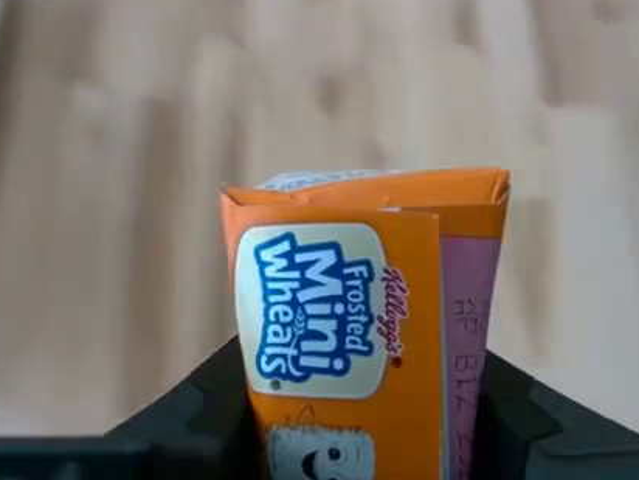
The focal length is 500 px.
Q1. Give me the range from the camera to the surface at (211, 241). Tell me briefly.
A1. Looking through the camera, the surface at (211, 241) is about 35.4 cm away.

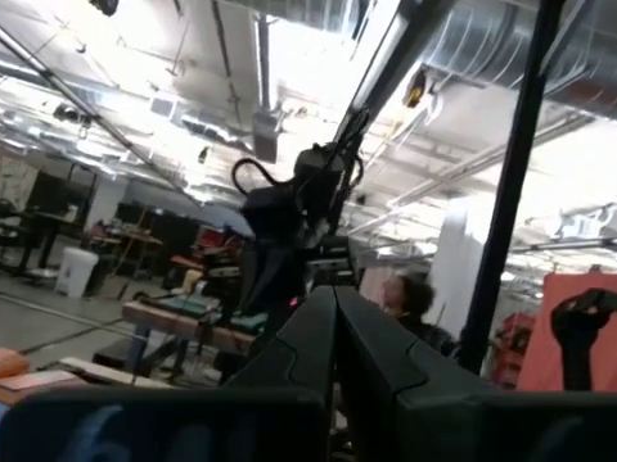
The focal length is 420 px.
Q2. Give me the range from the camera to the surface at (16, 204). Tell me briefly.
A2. Looking through the camera, the surface at (16, 204) is about 487.8 cm away.

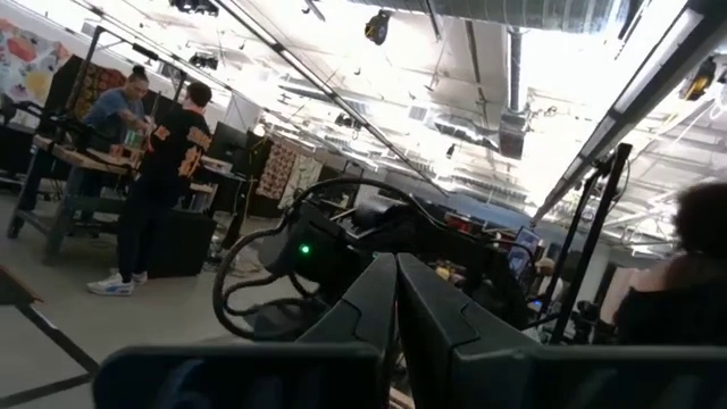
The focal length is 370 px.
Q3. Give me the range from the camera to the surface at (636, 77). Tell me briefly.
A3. Looking through the camera, the surface at (636, 77) is about 193.4 cm away.

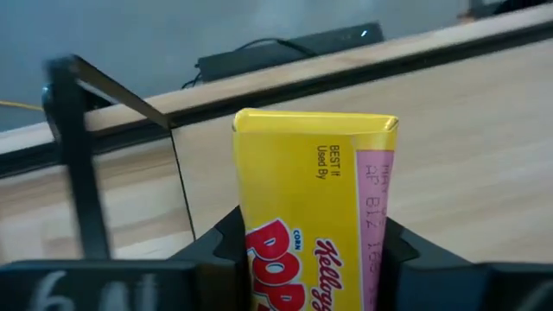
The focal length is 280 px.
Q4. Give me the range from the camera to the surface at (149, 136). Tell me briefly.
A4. Looking through the camera, the surface at (149, 136) is about 27.5 cm away.

